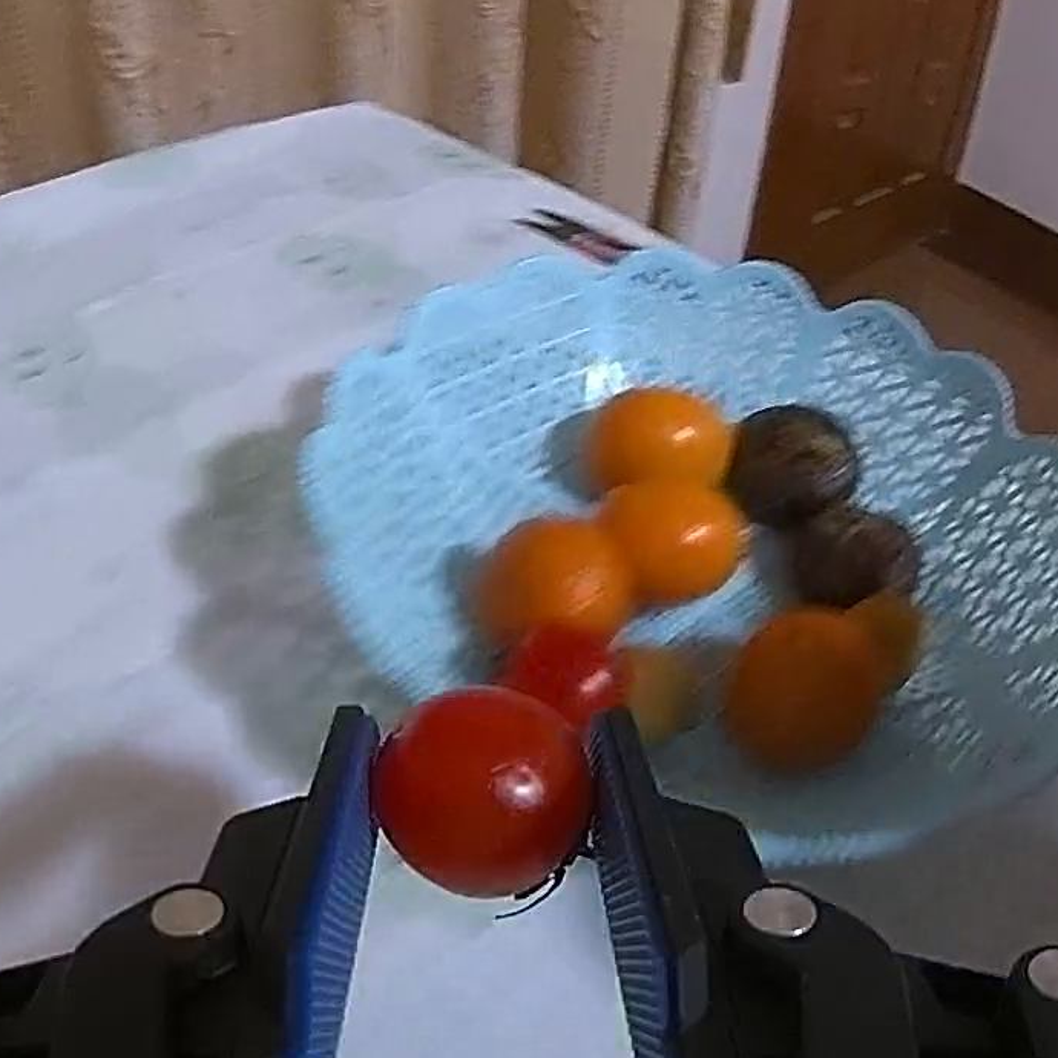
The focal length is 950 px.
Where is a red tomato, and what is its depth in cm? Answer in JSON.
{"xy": [479, 791], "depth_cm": 10.6}
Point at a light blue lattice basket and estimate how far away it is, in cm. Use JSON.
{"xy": [445, 439], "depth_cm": 27.7}
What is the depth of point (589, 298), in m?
0.306
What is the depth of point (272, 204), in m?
0.446
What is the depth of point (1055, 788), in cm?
21.7
